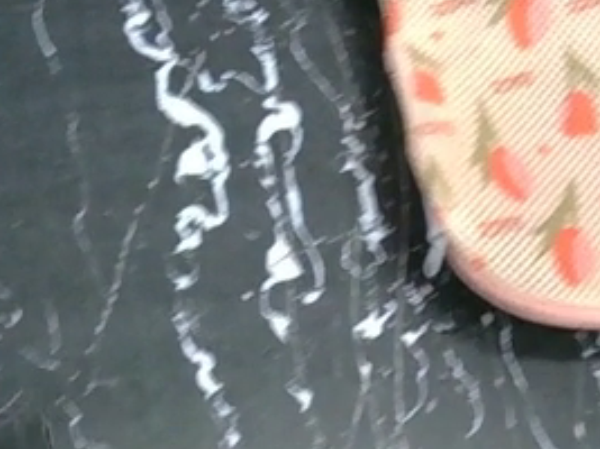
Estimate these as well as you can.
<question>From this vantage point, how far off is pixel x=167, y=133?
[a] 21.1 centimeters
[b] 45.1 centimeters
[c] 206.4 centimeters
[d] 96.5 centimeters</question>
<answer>b</answer>
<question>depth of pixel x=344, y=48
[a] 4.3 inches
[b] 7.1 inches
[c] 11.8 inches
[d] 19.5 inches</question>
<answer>d</answer>
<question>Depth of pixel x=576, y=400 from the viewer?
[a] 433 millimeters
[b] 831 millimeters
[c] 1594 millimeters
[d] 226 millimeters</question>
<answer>a</answer>
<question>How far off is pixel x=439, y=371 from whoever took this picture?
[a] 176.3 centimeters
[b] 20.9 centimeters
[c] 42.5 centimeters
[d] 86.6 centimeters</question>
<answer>c</answer>
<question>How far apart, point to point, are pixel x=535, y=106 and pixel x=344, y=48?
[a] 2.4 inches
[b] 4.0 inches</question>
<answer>b</answer>
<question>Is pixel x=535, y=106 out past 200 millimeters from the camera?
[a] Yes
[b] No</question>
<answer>a</answer>
